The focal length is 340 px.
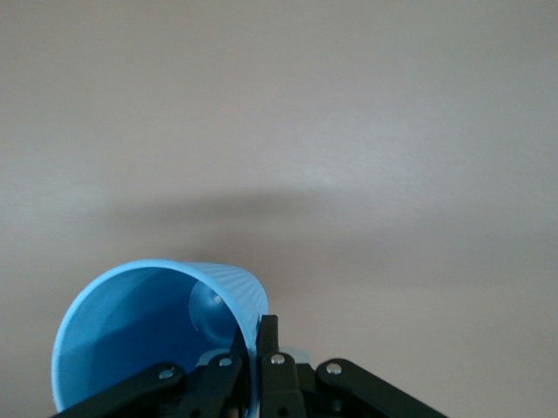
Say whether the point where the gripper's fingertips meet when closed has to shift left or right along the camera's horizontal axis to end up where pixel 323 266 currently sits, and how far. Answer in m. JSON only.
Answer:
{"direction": "right", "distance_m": 0.054}

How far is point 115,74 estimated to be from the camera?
0.34 metres

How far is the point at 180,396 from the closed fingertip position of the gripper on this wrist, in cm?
6.2

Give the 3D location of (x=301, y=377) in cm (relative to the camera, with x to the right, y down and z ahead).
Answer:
(0.7, 5.7, 11.3)

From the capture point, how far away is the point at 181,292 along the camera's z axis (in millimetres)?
234

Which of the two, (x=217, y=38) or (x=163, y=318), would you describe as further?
(x=217, y=38)

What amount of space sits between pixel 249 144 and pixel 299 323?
195mm

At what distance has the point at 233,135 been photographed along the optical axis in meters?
0.34

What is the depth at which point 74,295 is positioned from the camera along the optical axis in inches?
14.51

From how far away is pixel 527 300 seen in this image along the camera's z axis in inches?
13.46

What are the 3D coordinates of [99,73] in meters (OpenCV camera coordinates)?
(-0.186, -0.141, 0.343)

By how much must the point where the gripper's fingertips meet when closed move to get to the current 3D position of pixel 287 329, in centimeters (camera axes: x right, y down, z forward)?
(1.7, 6.8, 19.6)

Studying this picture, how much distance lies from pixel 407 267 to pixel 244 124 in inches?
8.79

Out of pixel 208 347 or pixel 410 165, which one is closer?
pixel 208 347

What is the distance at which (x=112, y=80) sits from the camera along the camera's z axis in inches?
13.52

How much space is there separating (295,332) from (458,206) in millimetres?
213

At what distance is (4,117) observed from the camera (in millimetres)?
353

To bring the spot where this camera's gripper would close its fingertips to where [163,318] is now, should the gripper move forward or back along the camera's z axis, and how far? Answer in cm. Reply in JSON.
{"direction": "forward", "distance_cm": 4.9}

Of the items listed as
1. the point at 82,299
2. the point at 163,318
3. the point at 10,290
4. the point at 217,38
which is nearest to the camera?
the point at 82,299

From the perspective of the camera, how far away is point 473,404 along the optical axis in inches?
13.97

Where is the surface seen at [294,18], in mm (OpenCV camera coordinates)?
(13, -188, 328)

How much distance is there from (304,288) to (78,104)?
304 mm

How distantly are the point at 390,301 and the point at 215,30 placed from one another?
328 millimetres

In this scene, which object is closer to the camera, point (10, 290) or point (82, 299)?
point (82, 299)

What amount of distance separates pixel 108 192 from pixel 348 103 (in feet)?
0.87

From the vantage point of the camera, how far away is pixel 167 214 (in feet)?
1.17

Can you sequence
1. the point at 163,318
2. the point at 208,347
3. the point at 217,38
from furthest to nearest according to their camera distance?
the point at 217,38 > the point at 208,347 > the point at 163,318
